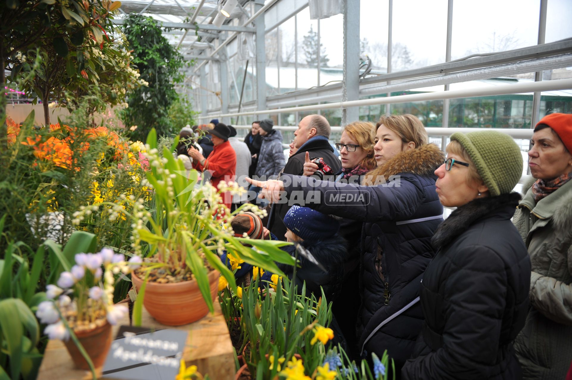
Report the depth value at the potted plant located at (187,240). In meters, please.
1.20 metres or so.

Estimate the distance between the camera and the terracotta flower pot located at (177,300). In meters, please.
1.18 metres from the camera.

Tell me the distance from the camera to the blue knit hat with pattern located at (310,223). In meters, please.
Roughly 1.94 metres.

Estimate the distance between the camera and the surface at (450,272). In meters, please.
1.51 metres from the camera.

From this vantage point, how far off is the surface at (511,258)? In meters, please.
1.45 metres, roughly.

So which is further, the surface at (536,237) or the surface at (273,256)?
The more distant is the surface at (536,237).

